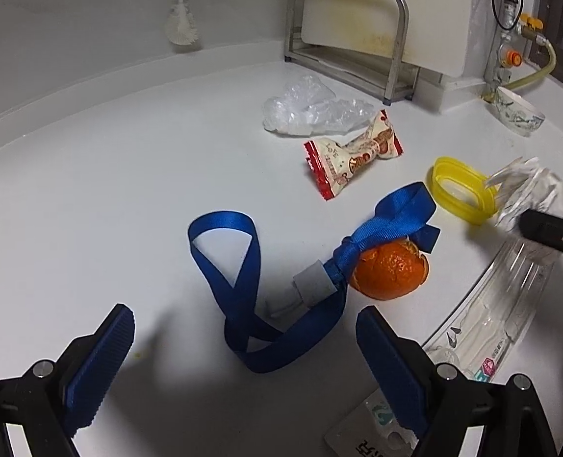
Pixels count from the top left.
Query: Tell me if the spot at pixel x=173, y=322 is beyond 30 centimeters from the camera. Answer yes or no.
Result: no
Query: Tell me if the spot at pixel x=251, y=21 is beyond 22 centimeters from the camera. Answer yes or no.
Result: yes
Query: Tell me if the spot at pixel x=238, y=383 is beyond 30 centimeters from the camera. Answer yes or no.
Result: no
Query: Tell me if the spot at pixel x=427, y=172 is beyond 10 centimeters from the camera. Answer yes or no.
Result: yes
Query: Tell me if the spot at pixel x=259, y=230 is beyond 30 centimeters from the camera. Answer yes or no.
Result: no
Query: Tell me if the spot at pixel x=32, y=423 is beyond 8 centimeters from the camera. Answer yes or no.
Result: no
